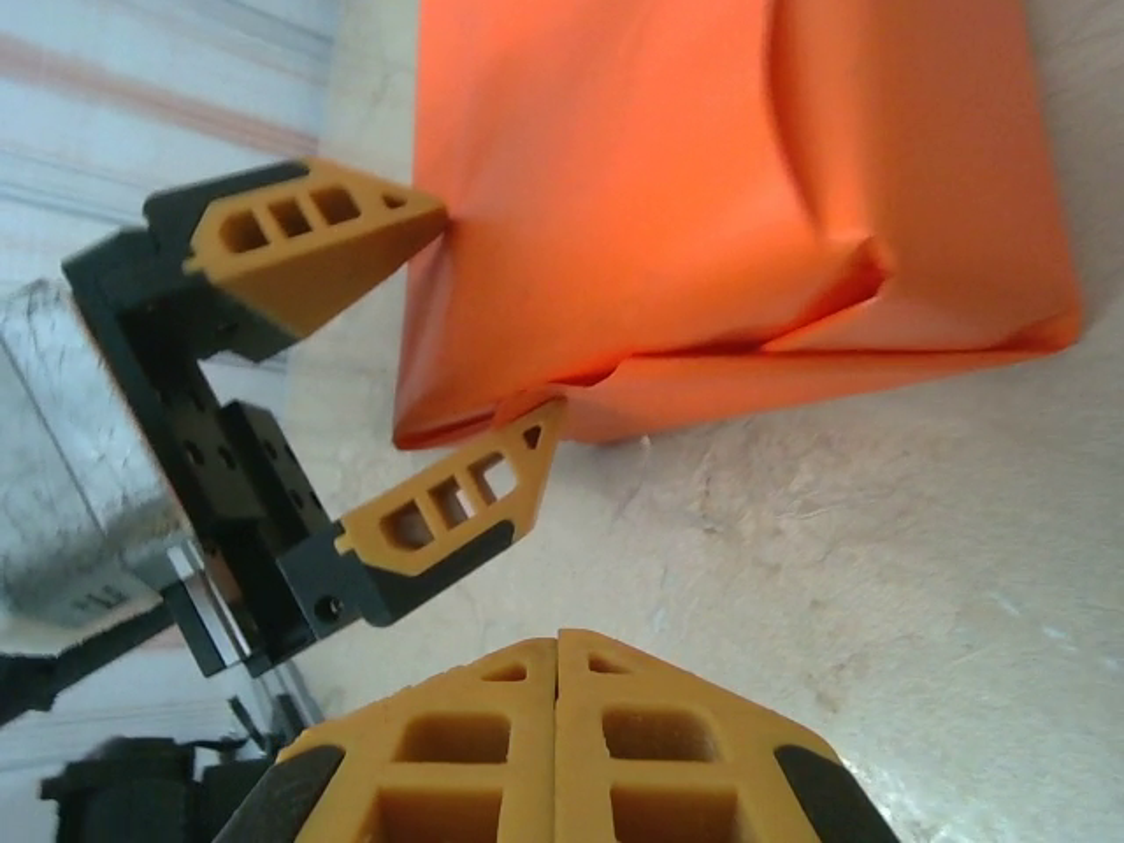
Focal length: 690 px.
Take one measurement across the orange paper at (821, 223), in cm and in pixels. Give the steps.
Actual size ~ 13.1 cm
Edge pixels: (453, 223), (1061, 223)
Size in pixels = 1061 - 453 = 608 px
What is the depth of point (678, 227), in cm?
10.4
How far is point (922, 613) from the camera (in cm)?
13.9
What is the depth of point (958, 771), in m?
0.130
